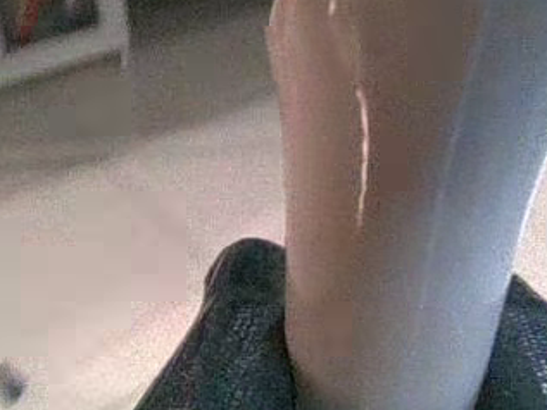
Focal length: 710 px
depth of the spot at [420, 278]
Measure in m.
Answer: 0.056
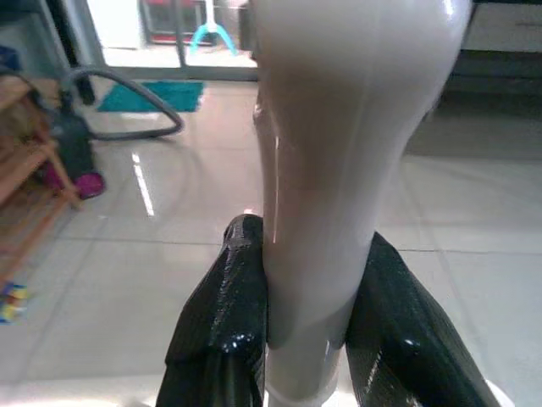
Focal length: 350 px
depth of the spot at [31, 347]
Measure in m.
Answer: 0.823
